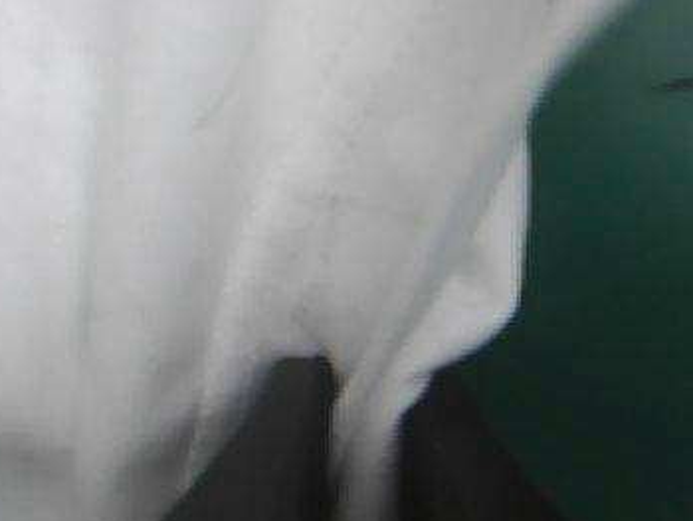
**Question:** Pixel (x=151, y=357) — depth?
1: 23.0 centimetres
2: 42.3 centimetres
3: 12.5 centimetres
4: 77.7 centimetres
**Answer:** 3

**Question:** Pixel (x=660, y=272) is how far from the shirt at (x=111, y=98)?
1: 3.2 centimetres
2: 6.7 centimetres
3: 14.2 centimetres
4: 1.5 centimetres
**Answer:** 2

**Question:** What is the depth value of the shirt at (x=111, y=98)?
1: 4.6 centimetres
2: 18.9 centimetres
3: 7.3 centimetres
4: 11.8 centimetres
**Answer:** 4

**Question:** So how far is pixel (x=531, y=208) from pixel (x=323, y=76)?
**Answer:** 2.9 centimetres.

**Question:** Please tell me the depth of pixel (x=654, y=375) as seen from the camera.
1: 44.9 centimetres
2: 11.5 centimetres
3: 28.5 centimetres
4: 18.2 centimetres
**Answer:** 2

